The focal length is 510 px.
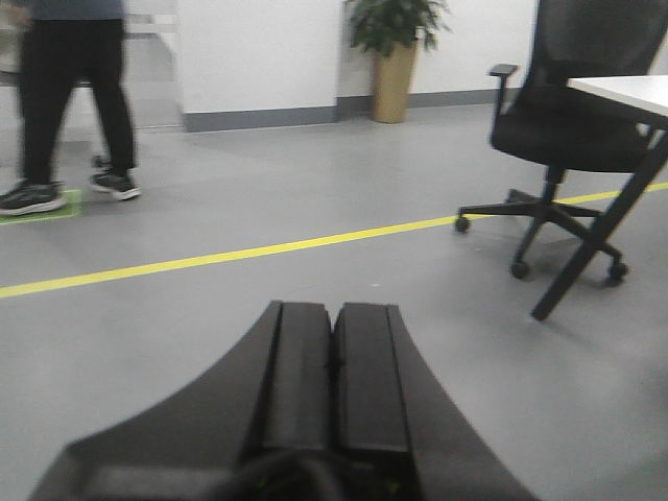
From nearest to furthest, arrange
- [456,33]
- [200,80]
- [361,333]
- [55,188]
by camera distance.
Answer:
[361,333]
[55,188]
[200,80]
[456,33]

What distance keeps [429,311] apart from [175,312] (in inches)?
30.75

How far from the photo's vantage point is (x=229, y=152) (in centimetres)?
320.1

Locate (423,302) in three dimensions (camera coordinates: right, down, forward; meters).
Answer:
(0.328, 0.238, 1.666)

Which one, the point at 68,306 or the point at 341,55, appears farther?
the point at 341,55

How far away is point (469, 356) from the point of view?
142.4 cm

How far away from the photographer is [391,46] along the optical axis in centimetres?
366.6

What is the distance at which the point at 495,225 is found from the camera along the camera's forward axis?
223.0cm

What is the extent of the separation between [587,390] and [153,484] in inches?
57.97

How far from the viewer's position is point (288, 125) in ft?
12.211

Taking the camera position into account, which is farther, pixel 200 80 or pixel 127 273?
pixel 200 80

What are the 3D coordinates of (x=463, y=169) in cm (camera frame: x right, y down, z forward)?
(81.0, -33.3, 294.2)

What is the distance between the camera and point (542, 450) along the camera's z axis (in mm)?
1159

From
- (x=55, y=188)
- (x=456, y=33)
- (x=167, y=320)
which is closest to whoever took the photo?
(x=167, y=320)

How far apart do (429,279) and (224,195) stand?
1.148 m

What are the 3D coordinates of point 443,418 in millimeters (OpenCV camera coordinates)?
(20, 31, 85)

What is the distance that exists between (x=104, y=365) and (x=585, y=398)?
3.996 ft

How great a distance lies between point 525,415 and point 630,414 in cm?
29.7

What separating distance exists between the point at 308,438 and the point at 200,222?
218.1 centimetres

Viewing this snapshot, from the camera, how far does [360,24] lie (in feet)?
11.946

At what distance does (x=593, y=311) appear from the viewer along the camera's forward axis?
167.8 centimetres

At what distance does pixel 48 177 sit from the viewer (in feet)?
6.852
